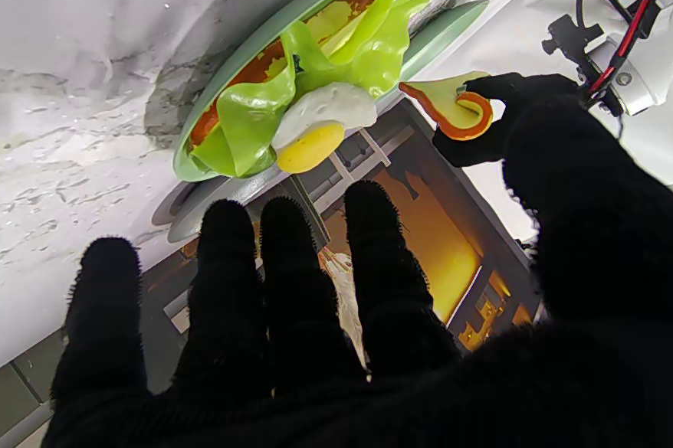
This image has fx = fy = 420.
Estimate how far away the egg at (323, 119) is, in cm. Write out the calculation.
Physical size ~ 6.1 cm
Endpoints: (277, 154), (365, 89)
Apparent size = sqrt((365 - 277)**2 + (154 - 89)**2) = 109 px
Depth = focal length * physical size / apparent size = 420 * 6.1 / 109 = 23.5 cm
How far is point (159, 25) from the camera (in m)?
0.140
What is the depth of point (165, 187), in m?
0.304
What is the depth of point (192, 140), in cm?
20.4
